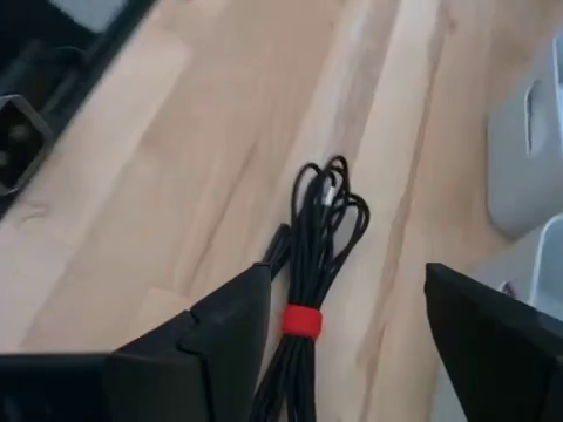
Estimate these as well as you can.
Compute the lateral displacement of the coil near (311,253) from the center of the fingertips. Reply in plain English.
Maybe 1.0 cm left.
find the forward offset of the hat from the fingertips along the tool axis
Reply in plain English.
I can't find the hat in this picture.
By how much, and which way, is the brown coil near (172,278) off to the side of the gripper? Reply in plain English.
I don't see any brown coil in this image.
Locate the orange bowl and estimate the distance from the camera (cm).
The camera can't see the orange bowl from here.
